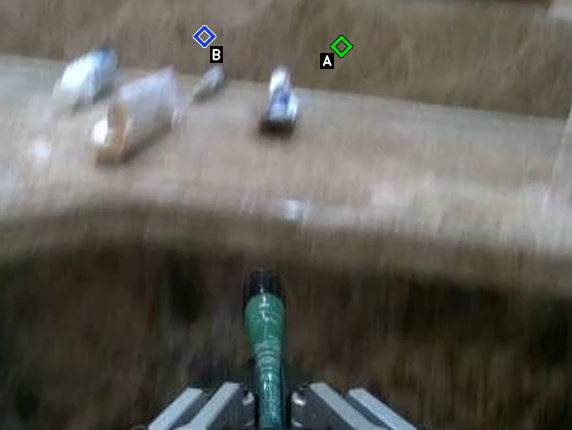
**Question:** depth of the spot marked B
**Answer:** About 67.7 cm.

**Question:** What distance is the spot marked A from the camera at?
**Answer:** About 68.4 cm.

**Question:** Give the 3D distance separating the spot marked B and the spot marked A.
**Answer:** About 21.5 cm.

